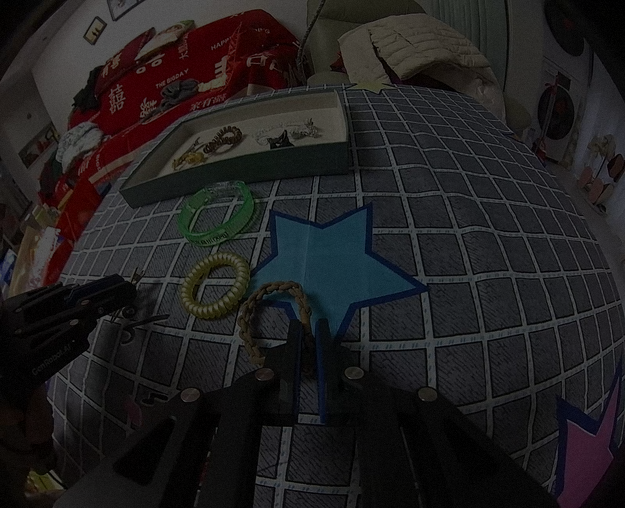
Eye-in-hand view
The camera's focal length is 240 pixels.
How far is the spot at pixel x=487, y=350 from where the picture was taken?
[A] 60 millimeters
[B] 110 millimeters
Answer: B
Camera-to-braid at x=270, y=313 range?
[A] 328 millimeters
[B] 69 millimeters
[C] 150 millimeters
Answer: C
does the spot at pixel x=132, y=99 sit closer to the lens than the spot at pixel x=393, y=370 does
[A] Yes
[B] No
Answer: B
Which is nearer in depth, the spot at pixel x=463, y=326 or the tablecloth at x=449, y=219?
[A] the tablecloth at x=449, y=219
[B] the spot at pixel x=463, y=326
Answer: B
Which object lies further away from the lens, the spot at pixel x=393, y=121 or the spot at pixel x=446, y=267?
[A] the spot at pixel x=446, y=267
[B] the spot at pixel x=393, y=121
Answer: B
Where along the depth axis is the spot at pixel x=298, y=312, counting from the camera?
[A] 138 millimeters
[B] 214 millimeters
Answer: A
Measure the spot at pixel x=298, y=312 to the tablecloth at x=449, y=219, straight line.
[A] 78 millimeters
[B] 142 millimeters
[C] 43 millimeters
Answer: B
